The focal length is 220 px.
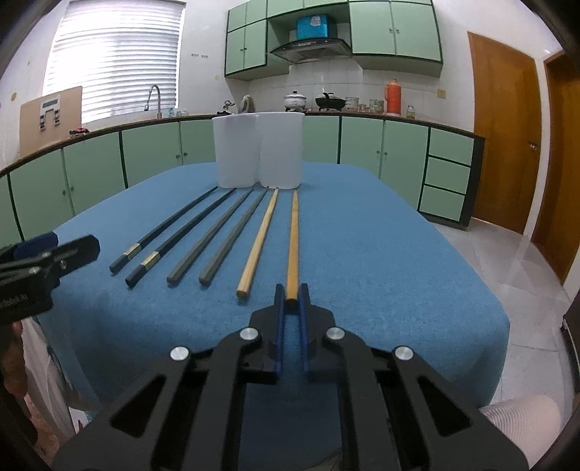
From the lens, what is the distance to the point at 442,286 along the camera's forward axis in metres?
0.136

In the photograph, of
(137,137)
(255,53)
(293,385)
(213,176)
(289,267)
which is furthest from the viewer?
(255,53)

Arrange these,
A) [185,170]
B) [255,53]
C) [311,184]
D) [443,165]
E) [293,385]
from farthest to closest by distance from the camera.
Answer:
[255,53] → [443,165] → [185,170] → [311,184] → [293,385]

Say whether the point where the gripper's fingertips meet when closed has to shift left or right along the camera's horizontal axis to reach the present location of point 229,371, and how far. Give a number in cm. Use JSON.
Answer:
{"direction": "left", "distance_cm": 1.9}

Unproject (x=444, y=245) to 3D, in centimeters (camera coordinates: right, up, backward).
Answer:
(15.7, -0.8, -19.0)

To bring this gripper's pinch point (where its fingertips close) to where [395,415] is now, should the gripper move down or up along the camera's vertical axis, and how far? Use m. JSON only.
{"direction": "down", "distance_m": 0.017}

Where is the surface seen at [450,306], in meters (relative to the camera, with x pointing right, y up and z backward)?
(0.107, -0.046, -0.117)

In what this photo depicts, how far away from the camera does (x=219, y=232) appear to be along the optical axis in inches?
8.20

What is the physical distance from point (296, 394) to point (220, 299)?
0.073 m

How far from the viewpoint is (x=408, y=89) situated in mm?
1578

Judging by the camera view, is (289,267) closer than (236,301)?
No

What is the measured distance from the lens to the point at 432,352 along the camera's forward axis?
3.51 inches

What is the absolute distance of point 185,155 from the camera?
1.514m

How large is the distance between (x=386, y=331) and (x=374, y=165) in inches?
69.24

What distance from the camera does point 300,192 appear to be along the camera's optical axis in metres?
0.330

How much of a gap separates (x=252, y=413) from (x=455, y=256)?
0.208 meters

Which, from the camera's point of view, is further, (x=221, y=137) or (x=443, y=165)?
(x=443, y=165)

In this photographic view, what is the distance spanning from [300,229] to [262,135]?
18.8 cm

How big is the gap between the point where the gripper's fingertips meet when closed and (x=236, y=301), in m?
0.034

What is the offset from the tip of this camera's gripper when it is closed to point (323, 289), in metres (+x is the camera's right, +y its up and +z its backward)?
(0.019, 0.003, -0.009)

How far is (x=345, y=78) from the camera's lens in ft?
6.061

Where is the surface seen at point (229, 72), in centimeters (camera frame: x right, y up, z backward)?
(-72.4, 193.8, -201.9)

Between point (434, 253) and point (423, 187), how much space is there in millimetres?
1631

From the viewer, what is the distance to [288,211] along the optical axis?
258 mm

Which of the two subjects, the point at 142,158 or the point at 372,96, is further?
the point at 372,96

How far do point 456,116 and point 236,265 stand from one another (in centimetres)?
234.7

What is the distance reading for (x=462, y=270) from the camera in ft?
0.495
